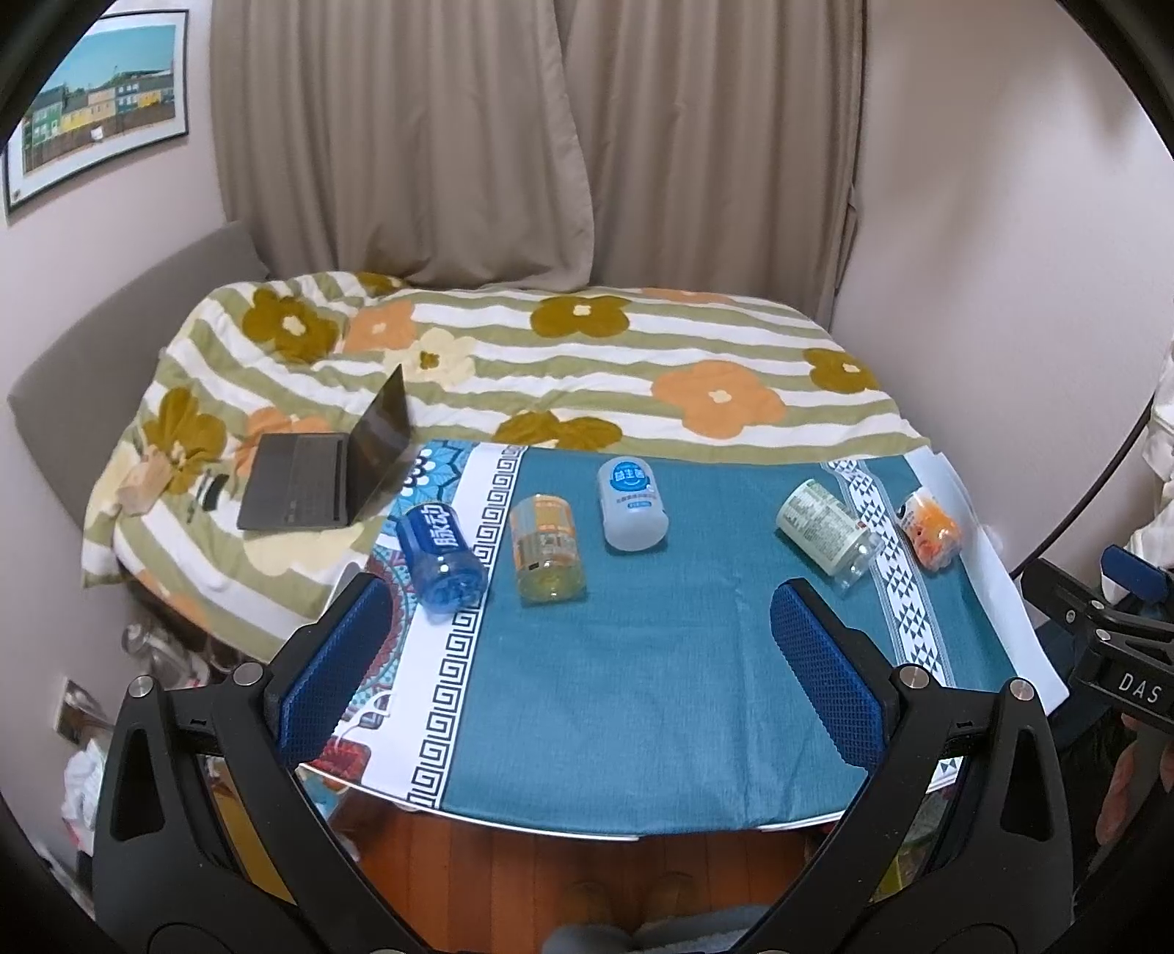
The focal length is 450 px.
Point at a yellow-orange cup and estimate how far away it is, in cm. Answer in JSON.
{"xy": [547, 560], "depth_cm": 35.7}
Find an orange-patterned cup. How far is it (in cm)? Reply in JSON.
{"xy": [930, 530], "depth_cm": 38.1}
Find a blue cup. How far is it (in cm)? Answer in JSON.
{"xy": [441, 556], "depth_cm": 34.9}
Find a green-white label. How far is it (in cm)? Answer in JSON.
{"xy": [826, 536], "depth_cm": 38.1}
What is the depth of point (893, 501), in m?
0.48
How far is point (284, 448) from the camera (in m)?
0.79
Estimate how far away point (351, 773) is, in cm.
24.8
